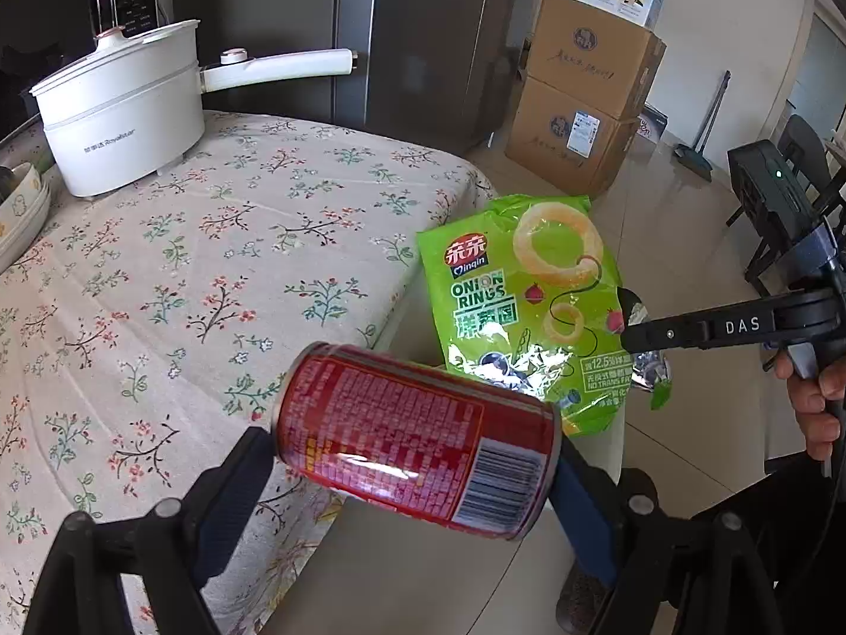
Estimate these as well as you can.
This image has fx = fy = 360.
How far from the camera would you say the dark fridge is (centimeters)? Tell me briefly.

49.5 centimeters, roughly.

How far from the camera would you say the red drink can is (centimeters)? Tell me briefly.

9.7 centimeters, roughly.

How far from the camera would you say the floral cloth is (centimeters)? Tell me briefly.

25.1 centimeters, roughly.

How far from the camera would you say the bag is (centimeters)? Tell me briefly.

23.1 centimeters, roughly.

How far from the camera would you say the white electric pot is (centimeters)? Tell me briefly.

24.8 centimeters, roughly.

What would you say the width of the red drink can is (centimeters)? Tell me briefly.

Roughly 4.6 centimeters.

